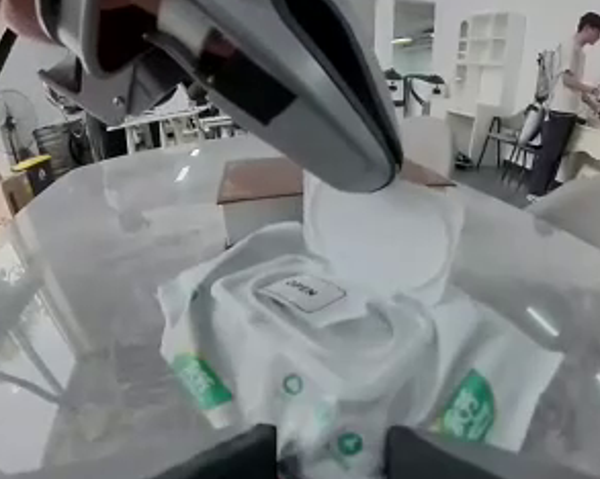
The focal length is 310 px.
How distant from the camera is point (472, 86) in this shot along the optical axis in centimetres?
371.1

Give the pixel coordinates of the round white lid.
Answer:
[392,240]

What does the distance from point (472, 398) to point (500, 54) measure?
15.168 feet

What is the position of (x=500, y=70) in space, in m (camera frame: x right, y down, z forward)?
(2.465, -2.218, 3.219)

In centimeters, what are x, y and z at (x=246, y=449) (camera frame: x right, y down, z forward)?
(-1.8, 6.3, 8.1)

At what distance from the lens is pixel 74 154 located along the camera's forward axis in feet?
10.477

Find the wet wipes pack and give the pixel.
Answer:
[349,367]

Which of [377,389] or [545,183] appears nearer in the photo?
[377,389]

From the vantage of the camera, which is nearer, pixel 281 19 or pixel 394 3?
pixel 281 19

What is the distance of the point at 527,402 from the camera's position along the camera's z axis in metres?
0.093

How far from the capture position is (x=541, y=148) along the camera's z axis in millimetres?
2615

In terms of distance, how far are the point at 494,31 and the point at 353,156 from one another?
474.7cm

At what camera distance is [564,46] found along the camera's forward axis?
2267 mm

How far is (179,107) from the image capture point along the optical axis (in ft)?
7.646

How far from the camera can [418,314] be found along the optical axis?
0.398ft

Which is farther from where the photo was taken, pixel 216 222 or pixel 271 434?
pixel 216 222

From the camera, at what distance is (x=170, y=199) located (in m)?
0.459

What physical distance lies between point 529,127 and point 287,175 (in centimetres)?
375.8
